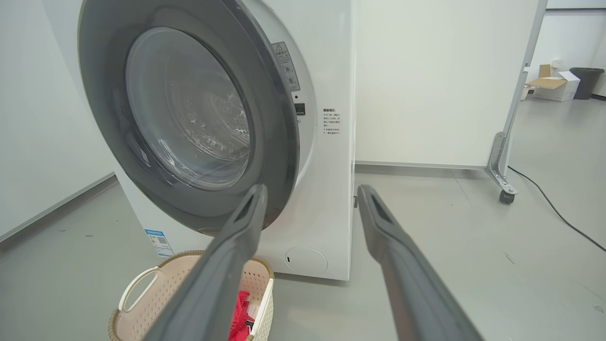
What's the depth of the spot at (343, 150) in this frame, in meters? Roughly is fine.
approximately 0.39 m
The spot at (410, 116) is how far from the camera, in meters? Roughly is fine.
approximately 0.88 m
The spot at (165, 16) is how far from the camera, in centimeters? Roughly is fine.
approximately 30 cm
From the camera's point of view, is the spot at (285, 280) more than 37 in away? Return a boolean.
false
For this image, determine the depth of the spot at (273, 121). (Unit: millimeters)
approximately 296 mm
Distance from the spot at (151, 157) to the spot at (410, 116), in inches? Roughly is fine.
approximately 34 in
